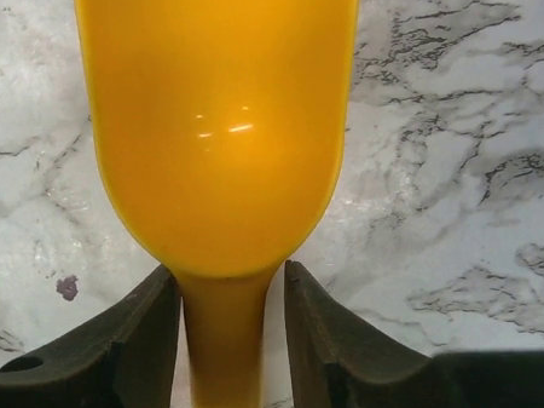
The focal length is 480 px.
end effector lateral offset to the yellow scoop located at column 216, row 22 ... left by 0.2 cm
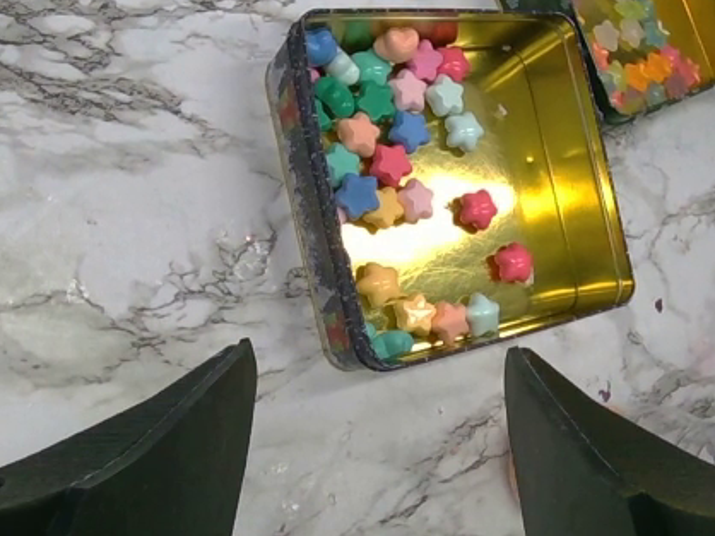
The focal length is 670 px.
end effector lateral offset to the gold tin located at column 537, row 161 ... right by 8.6 cm
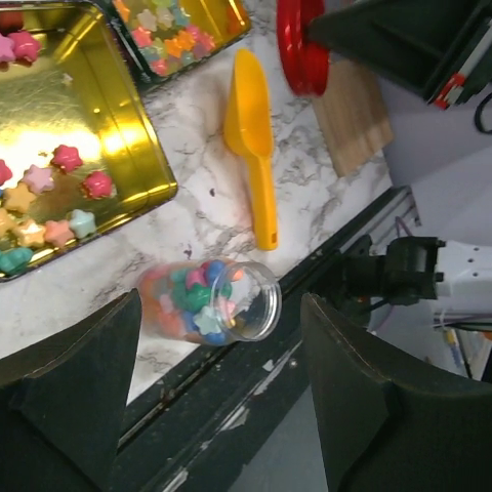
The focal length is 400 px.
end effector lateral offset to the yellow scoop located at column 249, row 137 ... right by 2.0 cm
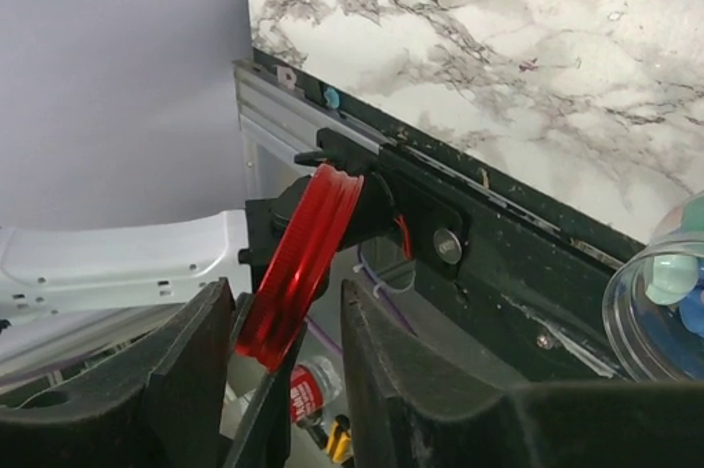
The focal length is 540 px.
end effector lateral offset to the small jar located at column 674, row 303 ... right by 14.6 cm
